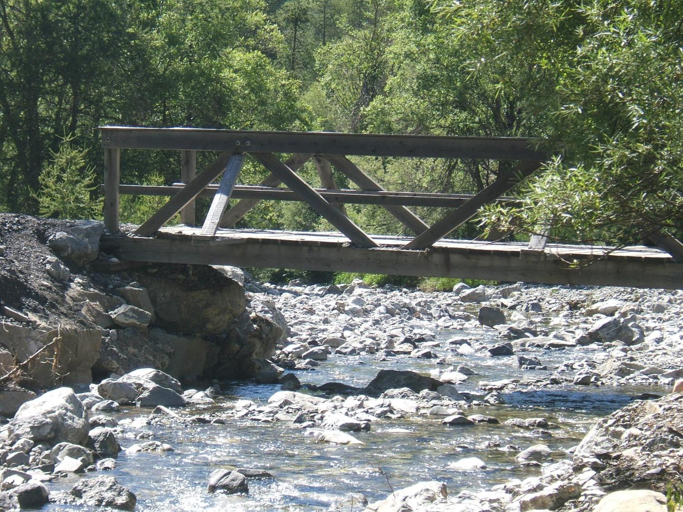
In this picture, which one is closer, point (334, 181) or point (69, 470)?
point (69, 470)

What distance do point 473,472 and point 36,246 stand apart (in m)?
8.60

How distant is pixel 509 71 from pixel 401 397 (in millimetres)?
6189

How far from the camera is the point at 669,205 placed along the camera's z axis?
10.5 meters

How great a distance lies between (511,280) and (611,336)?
1262cm

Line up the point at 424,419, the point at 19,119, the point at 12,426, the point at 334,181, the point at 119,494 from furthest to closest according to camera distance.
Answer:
the point at 19,119, the point at 334,181, the point at 424,419, the point at 12,426, the point at 119,494

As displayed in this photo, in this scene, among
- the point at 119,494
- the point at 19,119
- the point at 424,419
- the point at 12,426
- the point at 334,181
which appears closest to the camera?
the point at 119,494

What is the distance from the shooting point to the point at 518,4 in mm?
12094

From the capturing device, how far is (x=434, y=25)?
52156 millimetres

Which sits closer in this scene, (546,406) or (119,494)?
(119,494)

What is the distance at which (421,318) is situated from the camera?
38469mm

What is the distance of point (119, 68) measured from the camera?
175 ft

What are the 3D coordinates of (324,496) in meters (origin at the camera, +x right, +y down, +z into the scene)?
(-0.13, 1.77, 11.90)

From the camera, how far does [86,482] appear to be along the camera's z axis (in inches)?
448

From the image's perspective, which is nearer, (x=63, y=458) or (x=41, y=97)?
(x=63, y=458)

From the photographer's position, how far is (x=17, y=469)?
1179 centimetres

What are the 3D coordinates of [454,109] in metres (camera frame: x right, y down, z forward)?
(3.64, -4.75, 52.31)

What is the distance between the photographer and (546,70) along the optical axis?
13906mm

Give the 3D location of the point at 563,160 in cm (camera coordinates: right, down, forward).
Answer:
(206, -88, 1499)

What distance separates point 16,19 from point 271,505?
41250mm

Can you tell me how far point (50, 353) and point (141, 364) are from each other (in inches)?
109

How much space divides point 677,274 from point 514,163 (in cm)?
3198

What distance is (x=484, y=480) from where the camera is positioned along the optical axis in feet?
42.1
